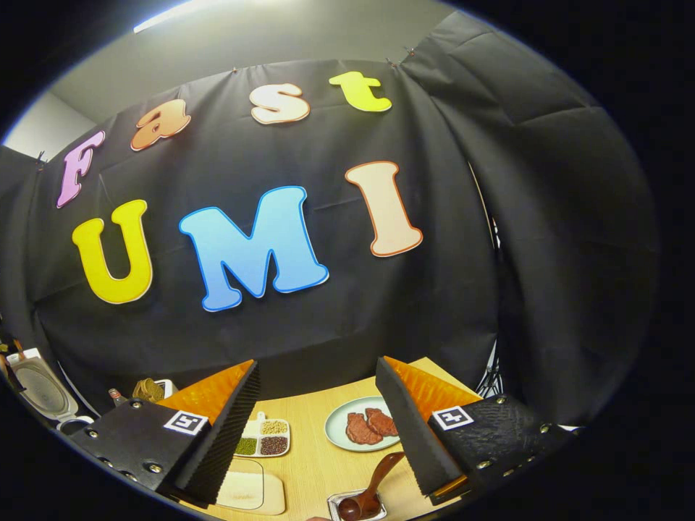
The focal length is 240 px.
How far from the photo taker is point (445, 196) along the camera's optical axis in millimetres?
669

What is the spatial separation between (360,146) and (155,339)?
0.878 m

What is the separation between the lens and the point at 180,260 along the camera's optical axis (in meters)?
0.481

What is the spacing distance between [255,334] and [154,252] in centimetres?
37.2

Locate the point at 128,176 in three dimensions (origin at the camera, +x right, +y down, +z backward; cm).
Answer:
(-63.5, -29.7, -41.3)

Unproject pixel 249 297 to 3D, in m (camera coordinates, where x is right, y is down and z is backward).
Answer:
(-0.240, 0.105, -0.531)

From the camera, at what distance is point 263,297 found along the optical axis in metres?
0.541

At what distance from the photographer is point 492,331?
679 mm

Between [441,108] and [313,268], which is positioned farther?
[441,108]

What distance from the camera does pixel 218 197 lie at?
1.699ft

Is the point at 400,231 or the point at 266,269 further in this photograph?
the point at 400,231

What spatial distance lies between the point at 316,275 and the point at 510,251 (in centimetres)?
60.3

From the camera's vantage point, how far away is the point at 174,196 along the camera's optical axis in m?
0.477

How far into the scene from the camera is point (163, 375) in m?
0.437

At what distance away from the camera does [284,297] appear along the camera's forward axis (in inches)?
21.87

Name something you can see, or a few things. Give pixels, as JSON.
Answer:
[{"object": "wooden bench", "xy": [314, 462]}]

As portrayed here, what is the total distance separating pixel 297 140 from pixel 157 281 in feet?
1.960
